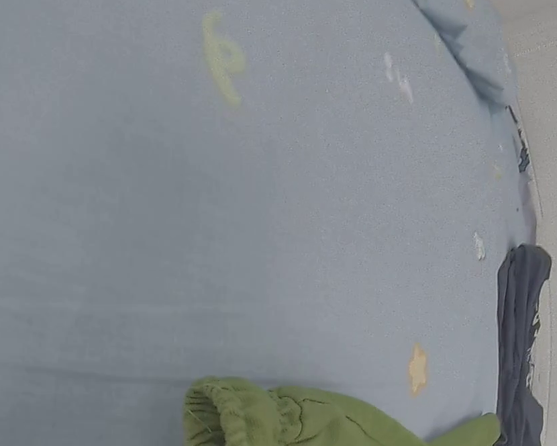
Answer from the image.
Query: Work out how far point (250, 332) is from point (70, 84).
A) 4.2 inches B) 1.1 inches C) 0.5 inches D) 2.1 inches
Result: A
Query: How far does the camera sit from point (70, 84)?
A) 2.5 inches B) 6.2 inches C) 3.9 inches D) 1.6 inches
Result: C
Query: Which object, point (247, 202) or point (86, 327), has more distance to the camera?
A) point (247, 202) B) point (86, 327)
Result: A
Query: which is deeper point (250, 332) or point (289, 38)
A) point (289, 38) B) point (250, 332)
Result: A
Query: What's the straight distance from point (533, 365) over to point (247, 202)?
A) 57.6 inches B) 35.9 inches
Result: B
Query: If you measured straight from point (86, 327) to point (289, 38) with a ruler, what would you get?
A) 3.5 inches B) 7.1 inches
Result: B
Query: What is the depth value of point (533, 365)?
A) 13.2 inches B) 119.5 inches C) 57.3 inches D) 27.5 inches
Result: D
